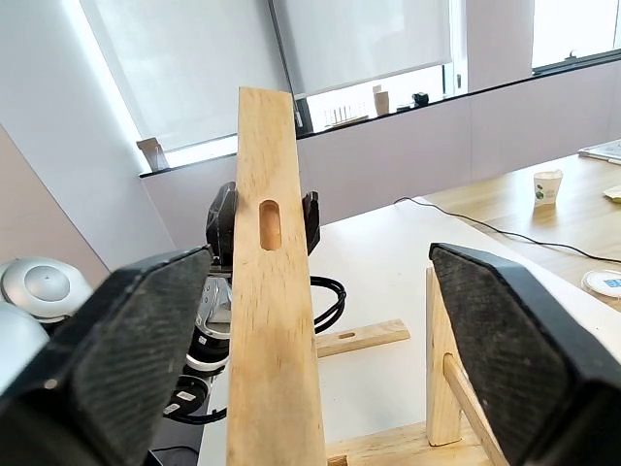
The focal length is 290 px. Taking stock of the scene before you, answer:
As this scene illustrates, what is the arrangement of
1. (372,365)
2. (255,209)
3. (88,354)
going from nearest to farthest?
(88,354) < (255,209) < (372,365)

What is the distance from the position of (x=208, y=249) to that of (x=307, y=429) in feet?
0.229

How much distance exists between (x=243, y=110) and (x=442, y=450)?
410 millimetres

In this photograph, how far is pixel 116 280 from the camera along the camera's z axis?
6.6 cm

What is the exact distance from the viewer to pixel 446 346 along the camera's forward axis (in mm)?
319

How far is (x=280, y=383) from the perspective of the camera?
0.108 m

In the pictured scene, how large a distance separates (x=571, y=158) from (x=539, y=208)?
19.88 inches

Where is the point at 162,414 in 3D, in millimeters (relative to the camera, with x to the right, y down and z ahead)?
(-38, 42, 72)

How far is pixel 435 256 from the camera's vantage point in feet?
0.332

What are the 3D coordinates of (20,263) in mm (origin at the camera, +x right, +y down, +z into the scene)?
(-270, 22, 265)

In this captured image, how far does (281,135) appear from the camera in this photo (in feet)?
0.550

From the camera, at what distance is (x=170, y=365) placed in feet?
0.245

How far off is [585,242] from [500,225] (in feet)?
0.636

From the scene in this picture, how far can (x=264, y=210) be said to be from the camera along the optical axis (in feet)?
0.492

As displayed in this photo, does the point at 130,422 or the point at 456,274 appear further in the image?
the point at 456,274

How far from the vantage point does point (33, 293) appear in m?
0.260

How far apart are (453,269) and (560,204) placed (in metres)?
1.060

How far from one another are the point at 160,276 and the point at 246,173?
9.4 cm

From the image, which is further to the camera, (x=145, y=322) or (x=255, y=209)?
(x=255, y=209)

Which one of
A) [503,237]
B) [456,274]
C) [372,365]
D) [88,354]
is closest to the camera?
[88,354]

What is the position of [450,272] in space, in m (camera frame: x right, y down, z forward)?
(0.040, 0.010, 0.090)

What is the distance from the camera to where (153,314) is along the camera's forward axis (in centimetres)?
6.9

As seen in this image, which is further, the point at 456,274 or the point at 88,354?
the point at 456,274
